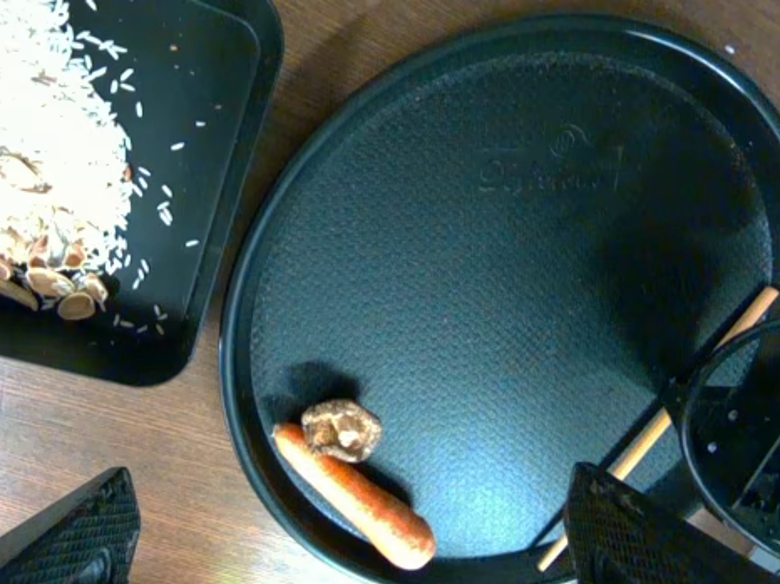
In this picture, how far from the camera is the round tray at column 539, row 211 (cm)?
approximately 30.5 centimeters
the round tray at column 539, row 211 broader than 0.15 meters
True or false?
true
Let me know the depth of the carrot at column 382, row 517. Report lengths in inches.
approximately 13.0 inches
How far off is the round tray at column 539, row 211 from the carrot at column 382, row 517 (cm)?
approximately 20.3 centimeters
